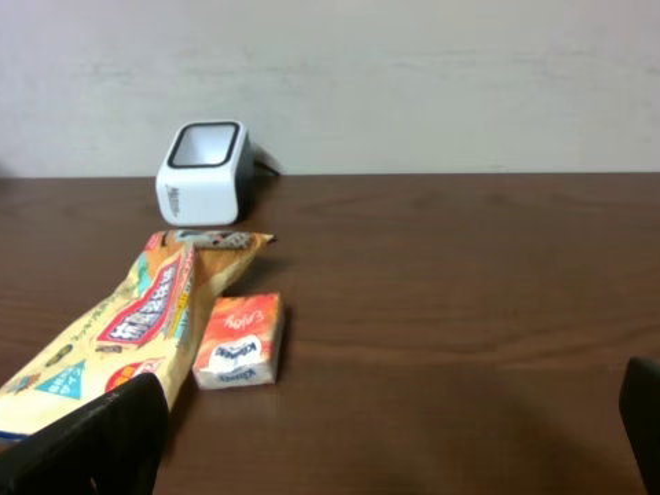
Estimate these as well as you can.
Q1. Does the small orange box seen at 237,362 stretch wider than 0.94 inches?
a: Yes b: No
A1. a: Yes

